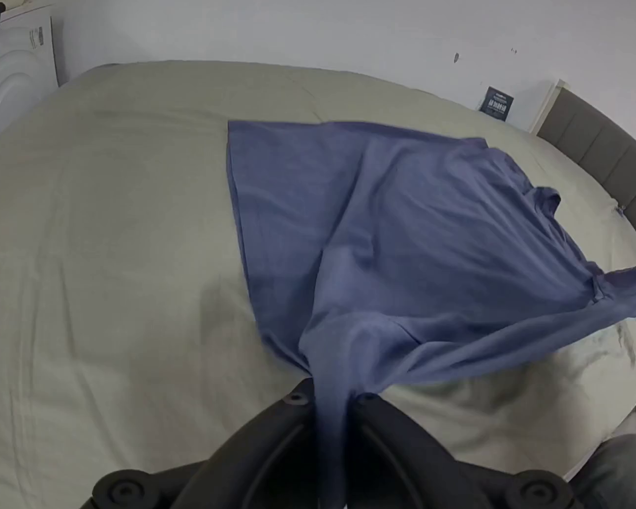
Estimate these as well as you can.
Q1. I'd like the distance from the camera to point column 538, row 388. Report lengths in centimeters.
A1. 20.8 cm

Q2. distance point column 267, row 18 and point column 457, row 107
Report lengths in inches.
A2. 29.8 in

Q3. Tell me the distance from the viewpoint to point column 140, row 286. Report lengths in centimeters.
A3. 21.1 cm

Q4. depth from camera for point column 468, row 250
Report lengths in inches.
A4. 12.1 in

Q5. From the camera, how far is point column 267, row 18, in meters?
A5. 0.736 m

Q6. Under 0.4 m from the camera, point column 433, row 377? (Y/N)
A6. Y

